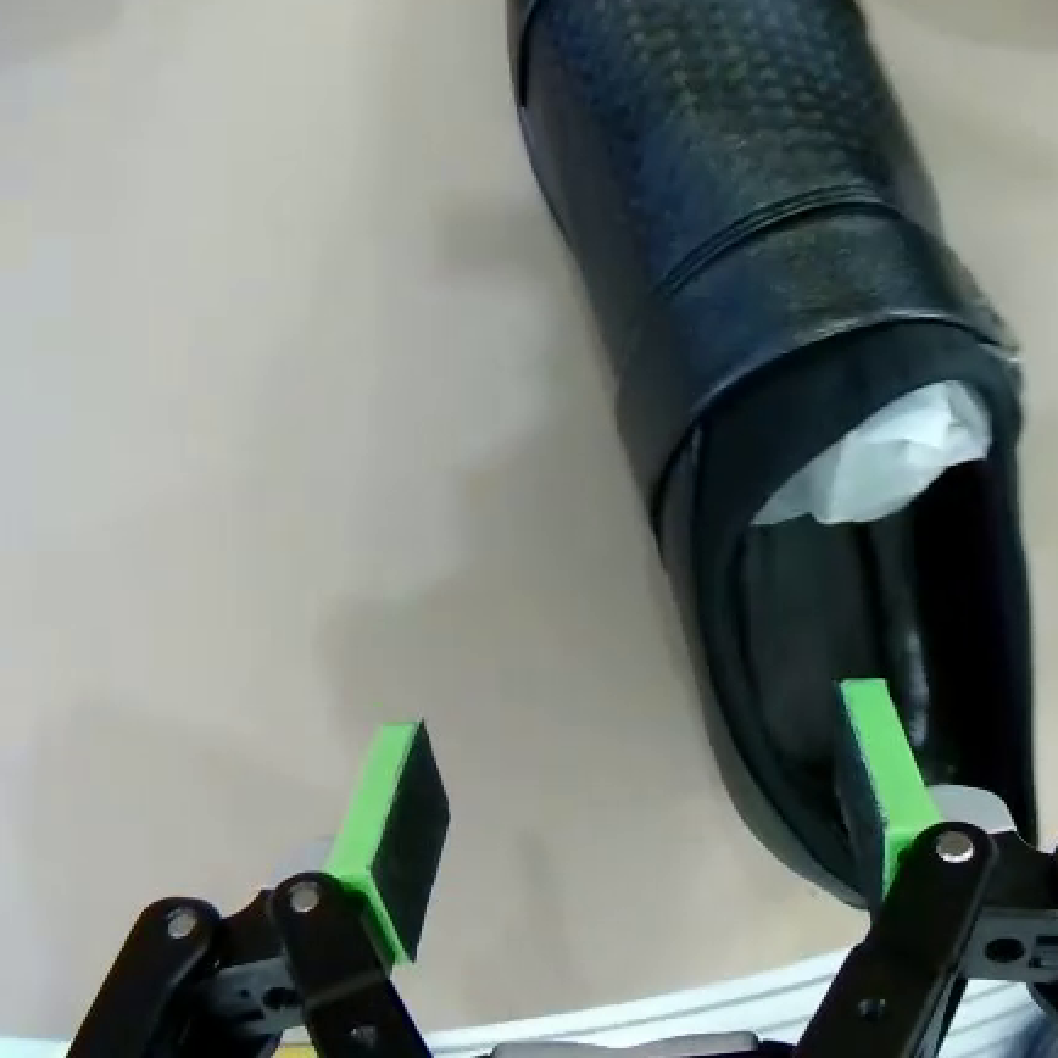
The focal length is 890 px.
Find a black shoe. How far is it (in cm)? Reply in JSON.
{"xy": [739, 191], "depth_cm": 14.5}
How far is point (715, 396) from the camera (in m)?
0.14
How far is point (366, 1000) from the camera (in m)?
0.08
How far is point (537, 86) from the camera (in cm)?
18.1
